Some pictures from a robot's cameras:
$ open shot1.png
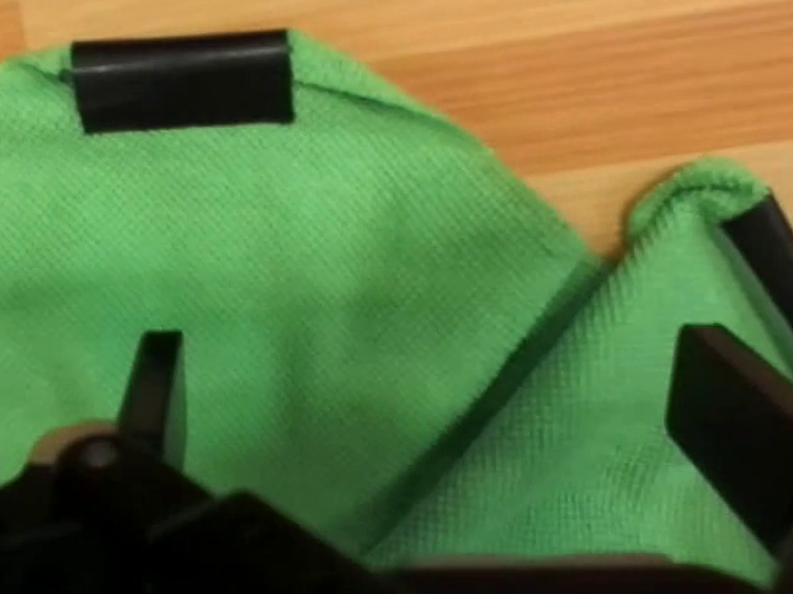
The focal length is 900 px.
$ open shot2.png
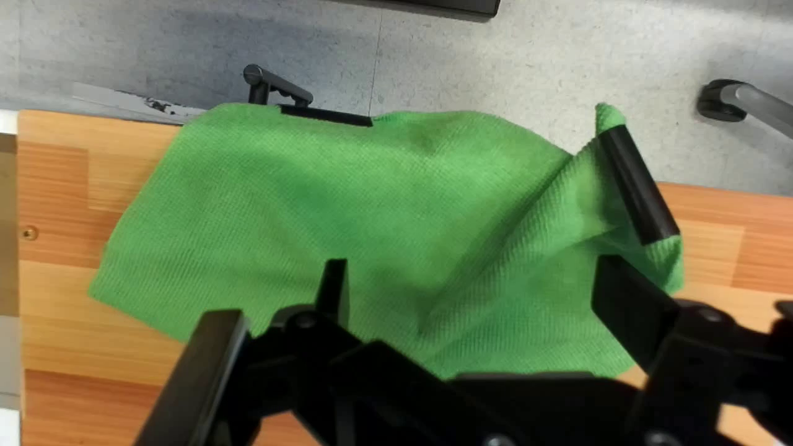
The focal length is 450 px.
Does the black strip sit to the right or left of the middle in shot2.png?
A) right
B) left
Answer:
A
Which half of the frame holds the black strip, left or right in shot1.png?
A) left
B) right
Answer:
A
